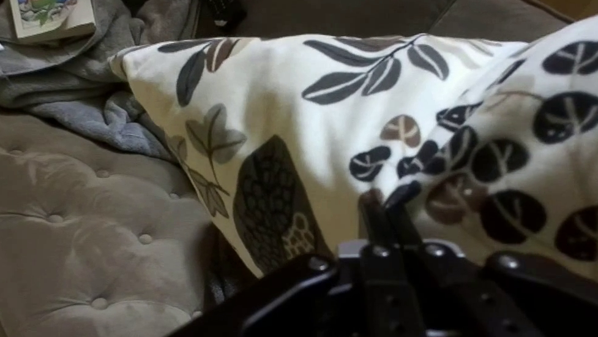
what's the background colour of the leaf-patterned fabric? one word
white
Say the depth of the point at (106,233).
I'd estimate 682 millimetres.
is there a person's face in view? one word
no
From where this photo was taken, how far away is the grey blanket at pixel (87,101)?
The camera is 866 millimetres from the grey blanket at pixel (87,101).
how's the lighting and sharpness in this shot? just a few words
dim and a bit blurry
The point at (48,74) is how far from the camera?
Estimated at 812 millimetres.
